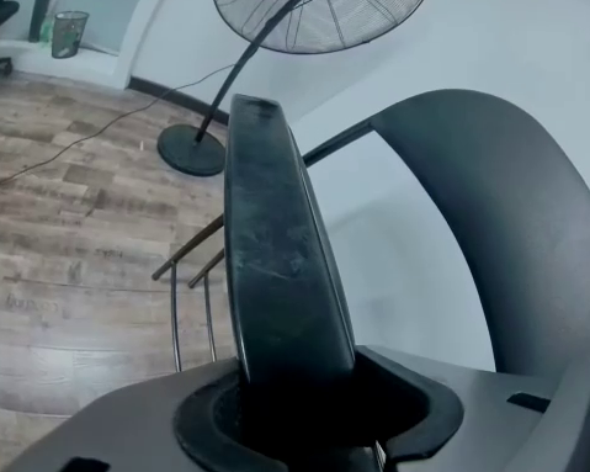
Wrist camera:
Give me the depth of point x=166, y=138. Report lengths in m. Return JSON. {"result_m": 0.862}
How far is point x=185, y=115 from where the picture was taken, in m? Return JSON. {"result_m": 1.072}
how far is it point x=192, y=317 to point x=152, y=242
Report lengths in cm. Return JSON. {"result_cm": 32.7}
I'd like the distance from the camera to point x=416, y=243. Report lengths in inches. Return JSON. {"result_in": 14.6}
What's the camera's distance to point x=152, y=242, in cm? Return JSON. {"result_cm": 63.9}
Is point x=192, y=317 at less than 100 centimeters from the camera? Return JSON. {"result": true}
